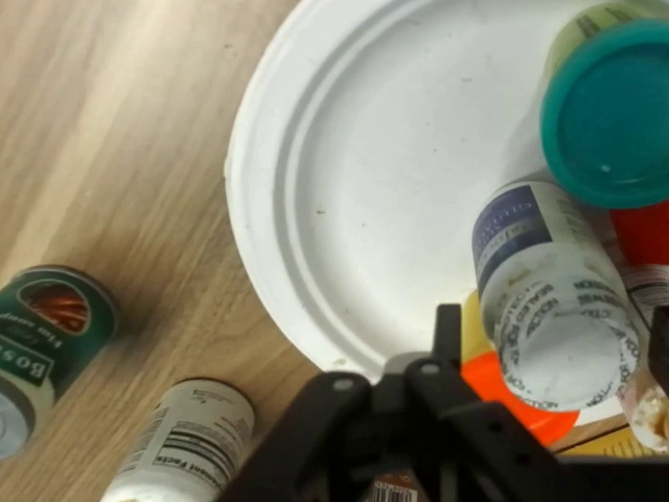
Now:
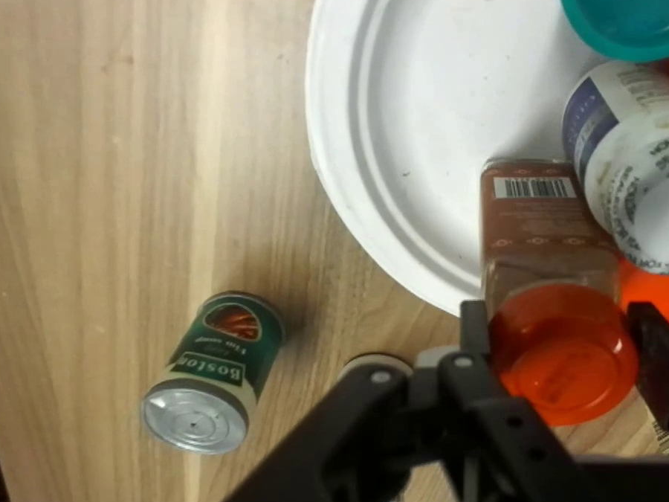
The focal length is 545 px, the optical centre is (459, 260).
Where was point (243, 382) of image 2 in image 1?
[44, 382]
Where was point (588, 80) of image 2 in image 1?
[527, 188]
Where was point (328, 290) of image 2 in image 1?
[187, 300]
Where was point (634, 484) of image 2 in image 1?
on the gripper
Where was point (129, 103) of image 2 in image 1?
[22, 22]
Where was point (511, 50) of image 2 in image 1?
[468, 134]
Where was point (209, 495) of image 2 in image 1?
out of view
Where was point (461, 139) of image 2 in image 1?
[389, 198]
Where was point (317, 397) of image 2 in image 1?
[127, 409]
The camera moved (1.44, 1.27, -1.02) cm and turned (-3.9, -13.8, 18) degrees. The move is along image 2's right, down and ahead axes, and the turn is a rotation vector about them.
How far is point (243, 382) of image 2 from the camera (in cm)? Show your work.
Same point in image 1: (44, 382)
Lens distortion: small
Without the rotation = (44, 382) rotated by (3.9, 13.8, -18) degrees = (267, 417)
Parallax in y = 417 − 382 = 35 px
Pixels from centre = 417 − 260 = 157 px
Depth = (focal length × move down − pixels from centre × move ahead) / parallax = (545 × 1.27 − 157 × (-1.02)) / 35 = (692.15 − (-160.14)) / 35 = 852.29 / 35 = 24.4 cm
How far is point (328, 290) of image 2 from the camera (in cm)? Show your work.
Same point in image 1: (187, 300)
Lens distortion: small
Without the rotation = (187, 300) rotated by (3.9, 13.8, -18) degrees = (353, 317)
Parallax in y = 317 − 290 = 27 px
Pixels from centre = 317 − 260 = 57 px
Depth = (focal length × move down − pixels from centre × move ahead) / parallax = (545 × 1.27 − 57 × (-1.02)) / 27 = (692.15 − (-58.14)) / 27 = 750.29 / 27 = 27.8 cm
